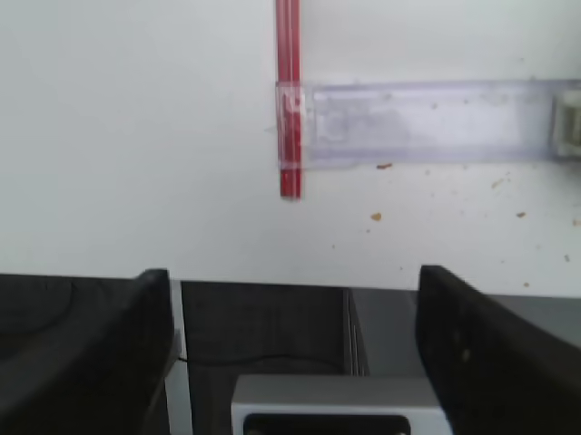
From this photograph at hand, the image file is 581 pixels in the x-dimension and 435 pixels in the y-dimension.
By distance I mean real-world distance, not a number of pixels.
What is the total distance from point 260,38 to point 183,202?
0.292ft

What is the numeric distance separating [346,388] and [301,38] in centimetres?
17.7

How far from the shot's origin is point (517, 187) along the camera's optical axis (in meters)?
0.208

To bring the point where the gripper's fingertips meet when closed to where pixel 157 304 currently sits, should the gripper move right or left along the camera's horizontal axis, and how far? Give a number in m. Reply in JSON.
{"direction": "left", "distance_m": 0.034}

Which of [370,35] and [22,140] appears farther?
[22,140]

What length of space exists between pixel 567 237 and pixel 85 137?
23.8 cm

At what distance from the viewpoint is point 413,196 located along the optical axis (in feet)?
0.702

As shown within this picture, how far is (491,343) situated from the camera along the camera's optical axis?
81mm

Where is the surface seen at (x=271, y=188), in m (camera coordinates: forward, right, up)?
(0.220, -0.010, 0.004)

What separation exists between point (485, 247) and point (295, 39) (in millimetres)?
134

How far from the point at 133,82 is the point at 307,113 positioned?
0.275 feet

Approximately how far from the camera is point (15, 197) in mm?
236

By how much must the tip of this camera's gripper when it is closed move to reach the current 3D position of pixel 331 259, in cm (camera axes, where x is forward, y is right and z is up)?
(10.7, 2.0, -0.5)

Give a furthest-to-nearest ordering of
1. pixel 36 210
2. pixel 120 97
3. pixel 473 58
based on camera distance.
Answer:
1. pixel 36 210
2. pixel 120 97
3. pixel 473 58

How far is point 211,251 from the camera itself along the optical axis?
0.233 meters

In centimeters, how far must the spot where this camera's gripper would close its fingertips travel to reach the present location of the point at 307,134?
10.6

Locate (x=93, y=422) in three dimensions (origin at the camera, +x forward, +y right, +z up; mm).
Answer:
(77, -34, -39)

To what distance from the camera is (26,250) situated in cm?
24.5

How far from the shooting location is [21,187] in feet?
0.768

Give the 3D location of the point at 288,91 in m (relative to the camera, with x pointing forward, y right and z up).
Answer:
(0.205, -0.001, 0.048)

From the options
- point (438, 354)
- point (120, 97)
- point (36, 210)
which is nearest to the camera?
point (438, 354)

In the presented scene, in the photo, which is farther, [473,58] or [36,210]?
[36,210]

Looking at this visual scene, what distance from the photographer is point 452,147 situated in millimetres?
205

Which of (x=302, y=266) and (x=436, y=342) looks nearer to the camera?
(x=436, y=342)

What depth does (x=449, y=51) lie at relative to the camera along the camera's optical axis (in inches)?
7.61

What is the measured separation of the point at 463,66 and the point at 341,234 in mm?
95

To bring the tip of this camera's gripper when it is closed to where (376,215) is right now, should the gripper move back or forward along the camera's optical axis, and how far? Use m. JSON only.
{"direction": "forward", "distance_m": 0.098}
